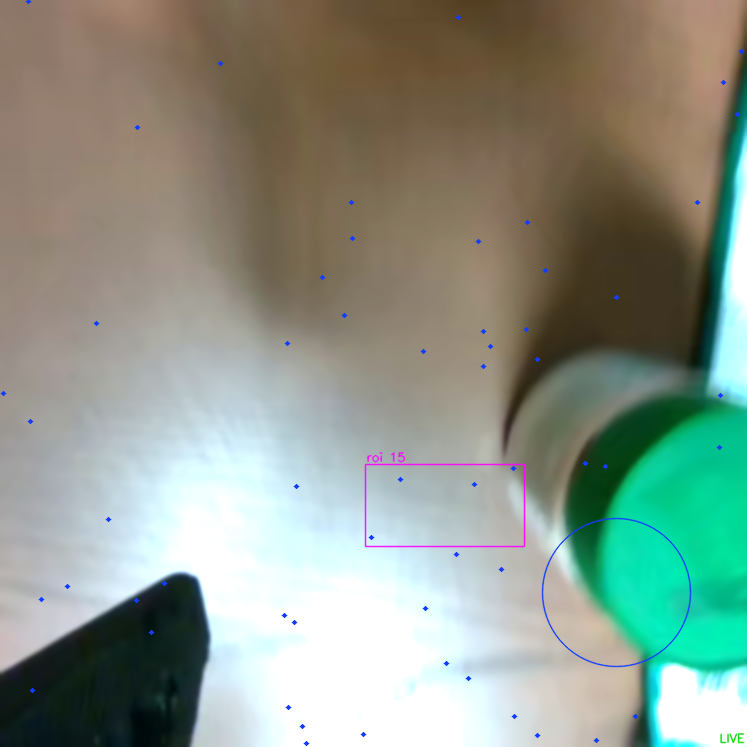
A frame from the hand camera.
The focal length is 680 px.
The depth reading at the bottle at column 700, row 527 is 6.2 inches.
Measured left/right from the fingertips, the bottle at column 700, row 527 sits 2.1 inches right.
